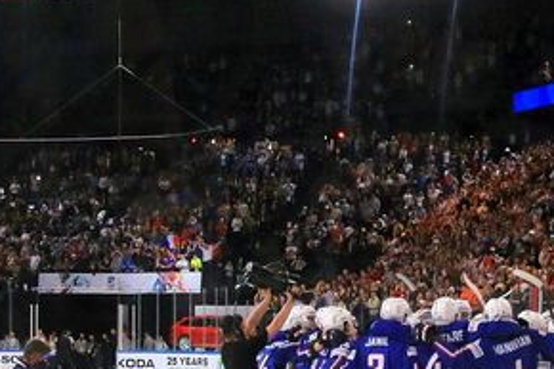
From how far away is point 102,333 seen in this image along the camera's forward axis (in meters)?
31.7

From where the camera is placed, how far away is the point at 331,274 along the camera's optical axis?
99.7ft

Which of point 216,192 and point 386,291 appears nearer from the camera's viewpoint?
point 386,291

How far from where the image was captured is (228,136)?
118ft

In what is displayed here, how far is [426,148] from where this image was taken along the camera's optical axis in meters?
32.7

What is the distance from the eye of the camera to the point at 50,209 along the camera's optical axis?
3482cm

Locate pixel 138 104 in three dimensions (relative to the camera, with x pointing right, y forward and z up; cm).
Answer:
(-441, 3750, 255)

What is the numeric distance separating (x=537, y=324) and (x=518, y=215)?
64.5ft

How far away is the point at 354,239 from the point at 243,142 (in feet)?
20.8

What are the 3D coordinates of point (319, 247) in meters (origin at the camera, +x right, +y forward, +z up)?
(1.13, 30.94, -1.66)

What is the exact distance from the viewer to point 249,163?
34.4 metres

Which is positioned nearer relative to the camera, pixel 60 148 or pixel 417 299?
pixel 417 299

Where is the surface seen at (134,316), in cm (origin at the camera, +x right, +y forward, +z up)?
(-372, 3053, -344)

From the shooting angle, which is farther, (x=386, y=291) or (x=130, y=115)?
(x=130, y=115)

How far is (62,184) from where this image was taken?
35899 millimetres

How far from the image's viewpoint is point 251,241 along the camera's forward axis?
32173 mm

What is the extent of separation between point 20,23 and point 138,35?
166 inches

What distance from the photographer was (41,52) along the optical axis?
1527 inches

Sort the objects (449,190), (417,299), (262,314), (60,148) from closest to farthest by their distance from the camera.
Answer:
(262,314)
(417,299)
(449,190)
(60,148)

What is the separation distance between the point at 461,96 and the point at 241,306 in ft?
33.3

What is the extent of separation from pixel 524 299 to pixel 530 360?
13.1 meters

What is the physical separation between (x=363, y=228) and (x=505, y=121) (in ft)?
18.1

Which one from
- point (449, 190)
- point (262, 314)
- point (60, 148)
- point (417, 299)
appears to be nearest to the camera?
point (262, 314)
